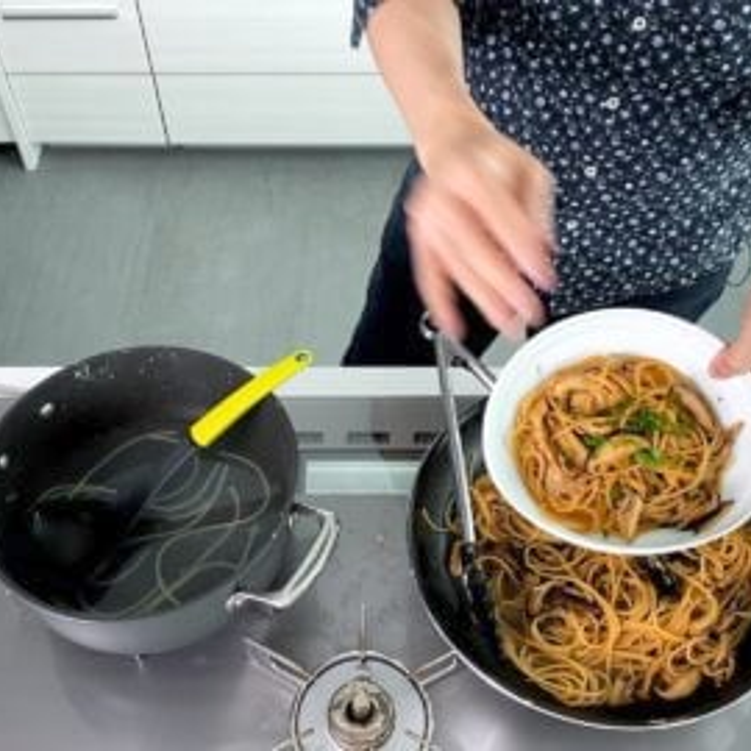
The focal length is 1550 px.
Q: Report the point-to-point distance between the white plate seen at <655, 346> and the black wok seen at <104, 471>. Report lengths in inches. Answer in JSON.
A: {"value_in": 16.7}
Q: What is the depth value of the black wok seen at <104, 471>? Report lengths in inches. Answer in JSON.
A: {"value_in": 46.0}
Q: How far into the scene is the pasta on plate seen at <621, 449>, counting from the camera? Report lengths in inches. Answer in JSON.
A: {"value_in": 45.0}
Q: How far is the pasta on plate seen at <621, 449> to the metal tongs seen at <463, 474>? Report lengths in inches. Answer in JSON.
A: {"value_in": 4.7}
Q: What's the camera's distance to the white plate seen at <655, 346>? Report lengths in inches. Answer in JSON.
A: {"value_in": 45.6}
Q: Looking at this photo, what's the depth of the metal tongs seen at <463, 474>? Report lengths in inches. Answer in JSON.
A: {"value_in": 44.8}
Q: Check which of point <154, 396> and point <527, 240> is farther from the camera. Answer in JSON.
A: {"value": "point <154, 396>"}
